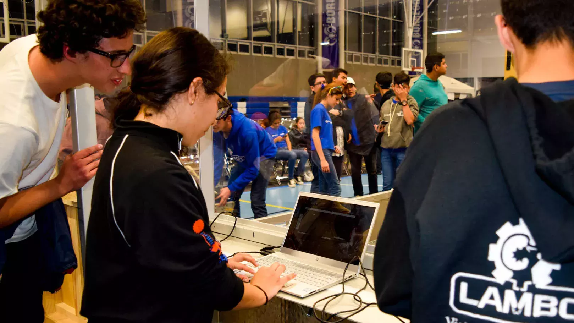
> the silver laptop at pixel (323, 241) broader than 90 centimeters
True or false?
false
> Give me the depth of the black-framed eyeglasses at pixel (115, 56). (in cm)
185.2 centimeters
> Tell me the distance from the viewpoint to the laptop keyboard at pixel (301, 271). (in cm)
207.7 centimeters
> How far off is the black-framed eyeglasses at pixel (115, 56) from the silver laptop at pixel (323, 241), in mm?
865 millimeters
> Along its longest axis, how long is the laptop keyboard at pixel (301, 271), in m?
0.322 meters
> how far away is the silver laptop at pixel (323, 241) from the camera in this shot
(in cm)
216.3 centimeters
